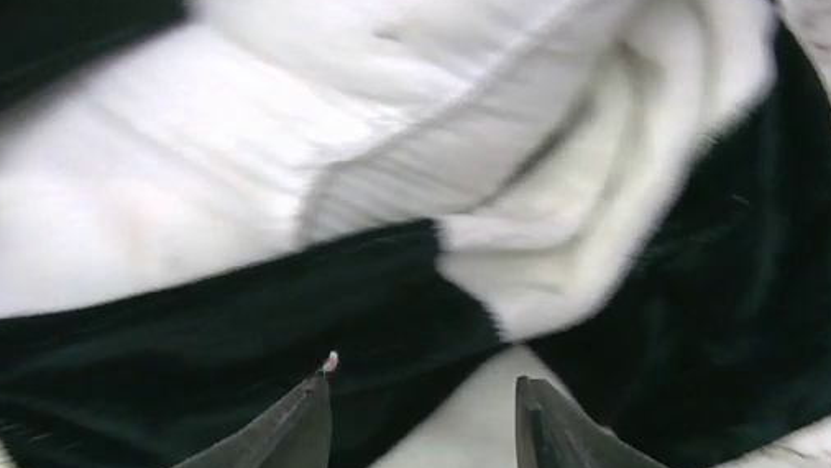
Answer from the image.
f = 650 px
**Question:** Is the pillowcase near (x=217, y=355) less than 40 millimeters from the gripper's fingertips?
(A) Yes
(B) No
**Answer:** B

